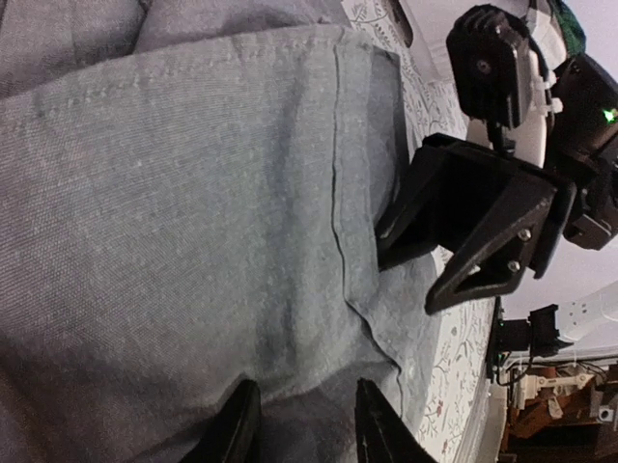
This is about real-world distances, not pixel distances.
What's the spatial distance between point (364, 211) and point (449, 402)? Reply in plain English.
About 25 centimeters.
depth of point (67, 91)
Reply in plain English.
Roughly 6 centimeters.
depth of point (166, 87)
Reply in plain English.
Around 8 centimeters.
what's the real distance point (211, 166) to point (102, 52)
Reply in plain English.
5 centimeters or so.
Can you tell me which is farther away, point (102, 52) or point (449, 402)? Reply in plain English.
Point (449, 402) is further away.
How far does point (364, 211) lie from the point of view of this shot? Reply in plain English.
I'd say 16 centimeters.
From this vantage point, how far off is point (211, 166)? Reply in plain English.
Roughly 10 centimeters.
